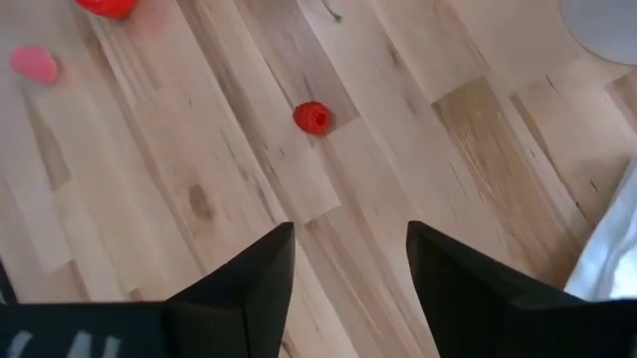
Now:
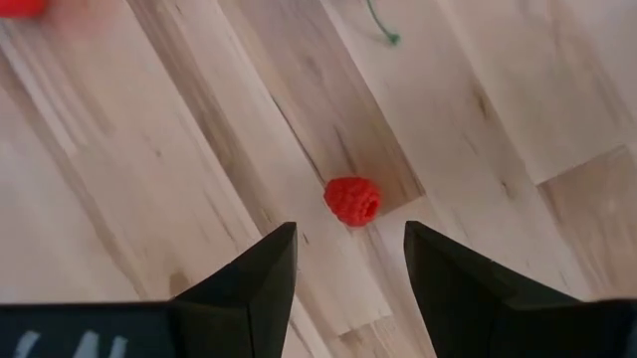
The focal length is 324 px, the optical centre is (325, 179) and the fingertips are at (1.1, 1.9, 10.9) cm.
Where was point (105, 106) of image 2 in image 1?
[158, 73]
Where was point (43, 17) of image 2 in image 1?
[126, 19]
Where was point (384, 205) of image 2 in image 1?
[334, 125]
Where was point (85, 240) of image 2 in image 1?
[134, 166]
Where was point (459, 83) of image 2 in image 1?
[378, 42]
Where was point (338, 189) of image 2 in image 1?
[302, 110]
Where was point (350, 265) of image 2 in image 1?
[312, 169]
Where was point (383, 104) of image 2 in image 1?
[333, 60]
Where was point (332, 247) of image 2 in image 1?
[300, 156]
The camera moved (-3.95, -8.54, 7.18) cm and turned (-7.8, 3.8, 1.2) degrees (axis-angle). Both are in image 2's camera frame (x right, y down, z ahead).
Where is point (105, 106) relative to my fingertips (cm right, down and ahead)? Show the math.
In image 1: (158, 73)
Lens distortion: small
Without the rotation = (158, 73) rotated by (7.8, -3.8, -1.2) degrees = (116, 20)
Disparity in y = 20 − 106 = -86 px
Pixels from centre = 20 − 179 = -159 px
Depth = (focal length × move down − pixels from centre × move ahead) ÷ disparity = (324 × (-8.54) − (-159) × 7.18) ÷ (-86) = (-2766.96 − (-1141.62)) ÷ (-86) = -1625.34 ÷ (-86) = 18.9 cm
Right of the camera ≈ -13.0 cm
Down from the camera ≈ -4.3 cm
Offset = (right, down, depth) − fingertips = (-13.0, -4.3, 18.9) − (1.1, 1.9, 10.9) = (-14.1, -6.2, 8.0) cm
Would the fingertips close on that exact spot? no
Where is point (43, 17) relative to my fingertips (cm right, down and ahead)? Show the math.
In image 1: (126, 19)
Lens distortion: small
Without the rotation = (126, 19) rotated by (7.8, -3.8, -1.2) degrees = (72, -45)
Disparity in y = -45 − 17 = -62 px
Pixels from centre = -45 − 179 = -224 px
Depth = (focal length × move down − pixels from centre × move ahead) ÷ disparity = (324 × (-8.54) − (-224) × 7.18) ÷ (-62) = (-2766.96 − (-1608.32)) ÷ (-62) = -1158.64 ÷ (-62) = 18.7 cm
Right of the camera ≈ -16.5 cm
Down from the camera ≈ -9.4 cm
Offset = (right, down, depth) − fingertips = (-16.5, -9.4, 18.7) − (1.1, 1.9, 10.9) = (-17.6, -11.3, 7.8) cm
Would the fingertips close on that exact spot? no
